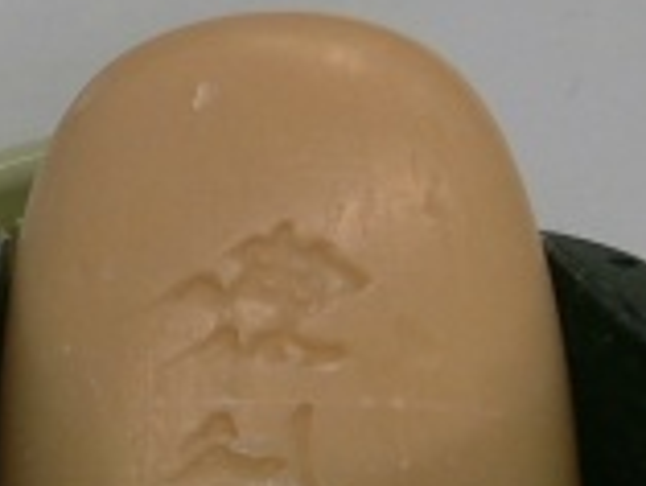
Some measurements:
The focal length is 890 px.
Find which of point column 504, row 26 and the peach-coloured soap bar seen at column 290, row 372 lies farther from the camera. point column 504, row 26
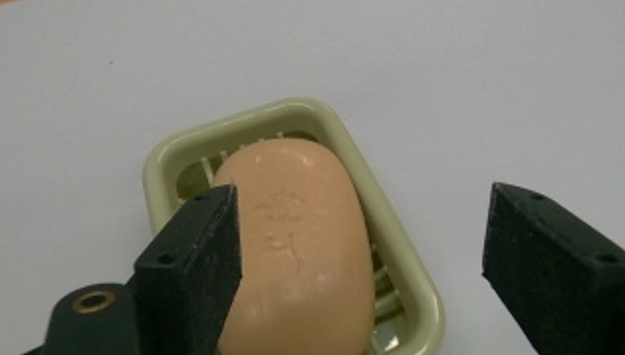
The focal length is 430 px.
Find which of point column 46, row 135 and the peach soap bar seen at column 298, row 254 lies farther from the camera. point column 46, row 135
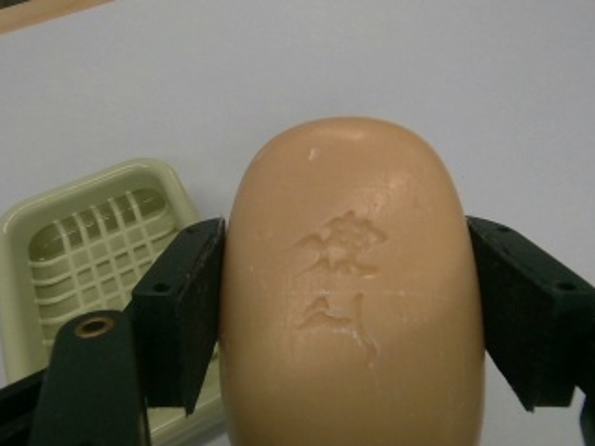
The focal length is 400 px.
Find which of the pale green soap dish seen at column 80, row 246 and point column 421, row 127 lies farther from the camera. point column 421, row 127
